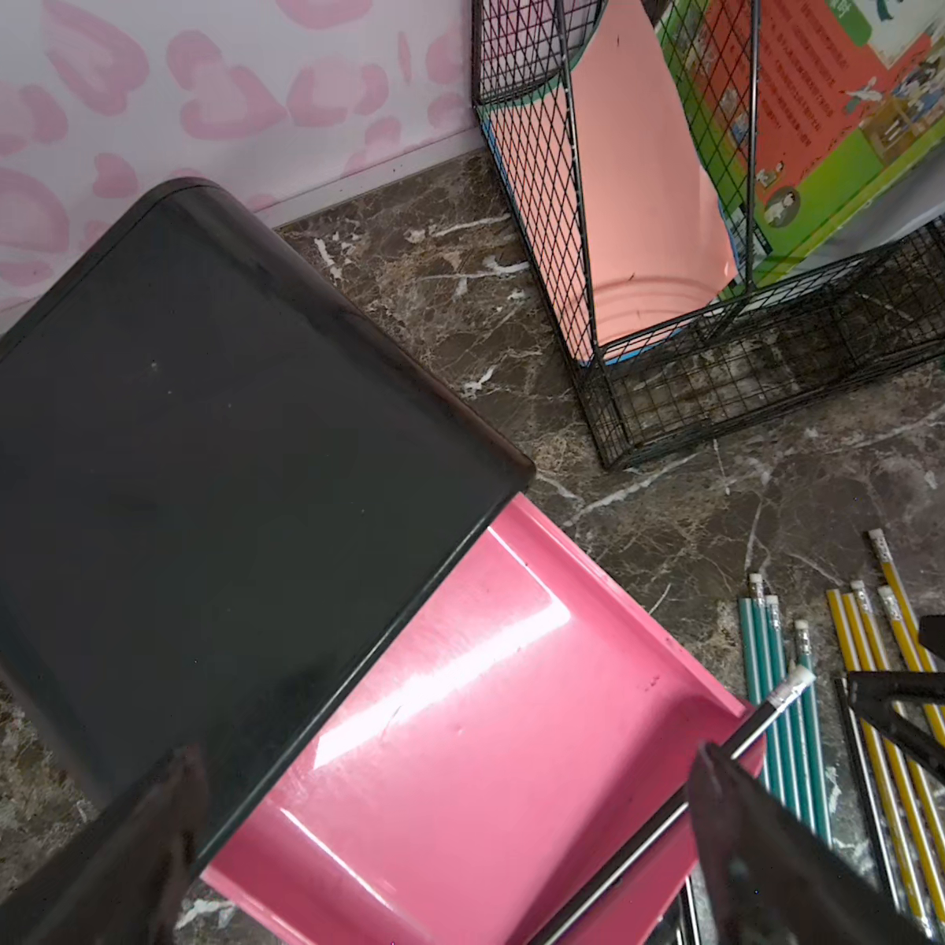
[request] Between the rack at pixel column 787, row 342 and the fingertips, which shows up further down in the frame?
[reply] the fingertips
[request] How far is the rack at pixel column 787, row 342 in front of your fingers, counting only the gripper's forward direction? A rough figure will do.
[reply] 31 cm
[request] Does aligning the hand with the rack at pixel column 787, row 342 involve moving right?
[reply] yes
